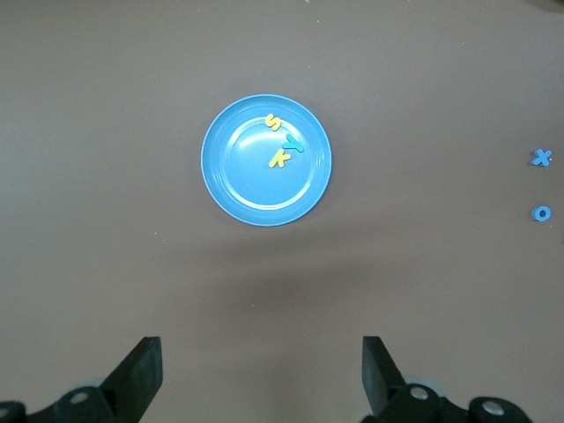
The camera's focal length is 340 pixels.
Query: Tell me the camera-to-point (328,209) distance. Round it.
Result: Around 55 cm.
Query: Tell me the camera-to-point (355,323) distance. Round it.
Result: Around 58 cm.
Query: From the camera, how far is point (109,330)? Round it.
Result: Around 59 cm.
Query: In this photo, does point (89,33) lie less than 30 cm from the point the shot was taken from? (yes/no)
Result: No.
